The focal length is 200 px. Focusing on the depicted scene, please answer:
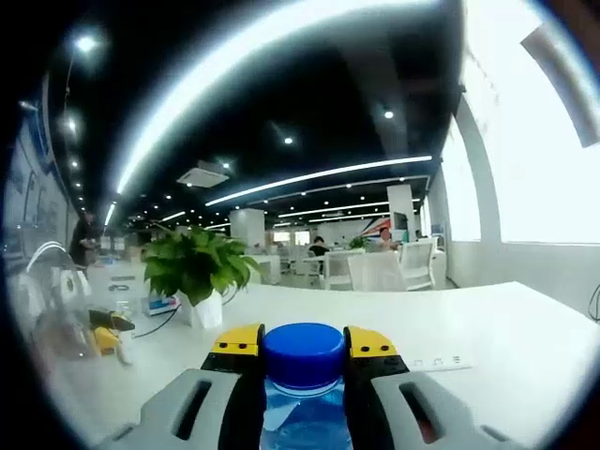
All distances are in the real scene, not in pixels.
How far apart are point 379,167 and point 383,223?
1.548 metres

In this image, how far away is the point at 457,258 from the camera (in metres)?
2.677

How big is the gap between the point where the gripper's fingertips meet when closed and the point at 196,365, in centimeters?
38.4

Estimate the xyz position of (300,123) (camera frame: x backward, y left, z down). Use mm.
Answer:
(-2632, 114, -1601)

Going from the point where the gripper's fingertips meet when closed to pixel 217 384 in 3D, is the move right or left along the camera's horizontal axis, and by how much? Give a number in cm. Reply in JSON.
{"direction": "left", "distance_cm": 4.1}

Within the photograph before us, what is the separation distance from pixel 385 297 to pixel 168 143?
3.687 meters

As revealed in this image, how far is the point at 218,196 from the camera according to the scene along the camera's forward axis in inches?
188.36

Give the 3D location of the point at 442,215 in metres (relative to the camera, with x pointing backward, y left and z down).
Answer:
(-3.702, -3.005, -0.369)

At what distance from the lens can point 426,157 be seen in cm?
329.2

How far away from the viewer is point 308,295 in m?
0.969

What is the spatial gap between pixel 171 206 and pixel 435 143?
22.162 feet

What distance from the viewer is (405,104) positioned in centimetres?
208.3

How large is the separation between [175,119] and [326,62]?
85.97 inches

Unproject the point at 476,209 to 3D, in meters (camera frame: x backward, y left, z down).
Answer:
(-1.823, -2.115, -0.278)

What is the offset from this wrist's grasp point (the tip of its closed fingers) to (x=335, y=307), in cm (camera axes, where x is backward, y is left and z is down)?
(-62.6, -9.7, 24.7)

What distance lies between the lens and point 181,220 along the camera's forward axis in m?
5.313

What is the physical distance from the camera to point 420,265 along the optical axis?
189.6 cm

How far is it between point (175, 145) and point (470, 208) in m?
4.691

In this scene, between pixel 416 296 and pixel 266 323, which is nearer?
pixel 266 323

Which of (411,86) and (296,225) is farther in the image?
(296,225)

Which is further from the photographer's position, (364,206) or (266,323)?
(364,206)

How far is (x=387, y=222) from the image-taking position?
16.201ft

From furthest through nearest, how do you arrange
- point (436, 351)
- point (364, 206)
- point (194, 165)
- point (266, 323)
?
1. point (364, 206)
2. point (194, 165)
3. point (266, 323)
4. point (436, 351)

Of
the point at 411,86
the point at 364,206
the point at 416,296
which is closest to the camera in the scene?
the point at 416,296

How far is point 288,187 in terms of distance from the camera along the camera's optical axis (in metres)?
4.824

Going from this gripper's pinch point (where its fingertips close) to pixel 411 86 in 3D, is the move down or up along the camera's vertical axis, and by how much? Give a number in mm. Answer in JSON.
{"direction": "up", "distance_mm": 1873}

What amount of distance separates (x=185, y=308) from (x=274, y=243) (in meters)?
4.633
